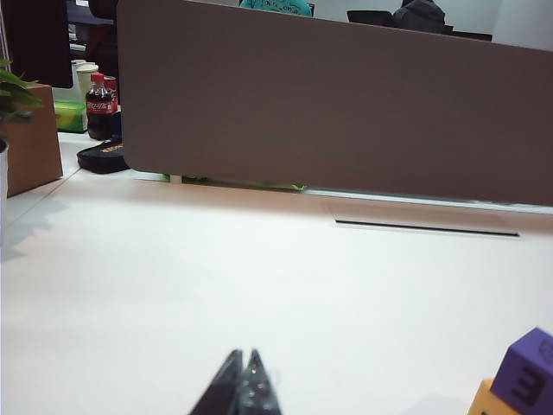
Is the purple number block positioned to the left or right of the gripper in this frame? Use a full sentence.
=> With the gripper as reference, the purple number block sits to the right.
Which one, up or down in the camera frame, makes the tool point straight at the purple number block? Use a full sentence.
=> To face the purple number block head-on, the arm should shift in its camera frame down.
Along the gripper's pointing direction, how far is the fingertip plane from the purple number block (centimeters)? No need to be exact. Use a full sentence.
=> Along where the gripper points, the separation between its tips and the purple number block is 15cm.
